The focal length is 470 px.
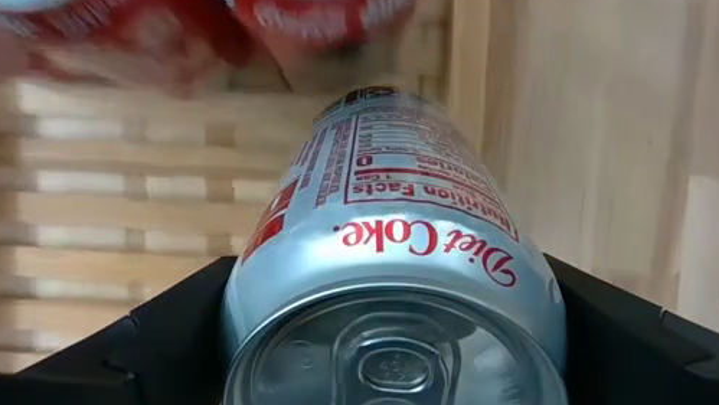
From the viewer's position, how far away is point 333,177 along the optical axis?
0.090 meters

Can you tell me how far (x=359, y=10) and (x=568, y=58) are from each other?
6.12 inches

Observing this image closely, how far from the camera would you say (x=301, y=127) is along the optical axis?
22.5 centimetres

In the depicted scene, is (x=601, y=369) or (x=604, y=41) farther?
(x=604, y=41)

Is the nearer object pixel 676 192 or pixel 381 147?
pixel 381 147

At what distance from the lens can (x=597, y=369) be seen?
7.9 cm

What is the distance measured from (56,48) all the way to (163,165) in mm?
104

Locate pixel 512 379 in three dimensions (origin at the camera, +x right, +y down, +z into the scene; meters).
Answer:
(0.024, 0.028, 0.074)

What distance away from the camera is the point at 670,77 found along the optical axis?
0.230m

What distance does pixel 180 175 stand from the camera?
22.4cm

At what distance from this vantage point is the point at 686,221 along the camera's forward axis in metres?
0.234

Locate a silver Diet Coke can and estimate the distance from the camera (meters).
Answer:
(401, 265), 0.070 meters

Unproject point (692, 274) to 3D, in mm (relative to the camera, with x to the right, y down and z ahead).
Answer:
(163, 35, 235)

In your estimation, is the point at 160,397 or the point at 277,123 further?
the point at 277,123

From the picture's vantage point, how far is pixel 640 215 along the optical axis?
233mm

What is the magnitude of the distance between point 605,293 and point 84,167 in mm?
229

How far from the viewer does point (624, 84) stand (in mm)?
230

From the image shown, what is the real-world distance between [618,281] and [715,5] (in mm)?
141
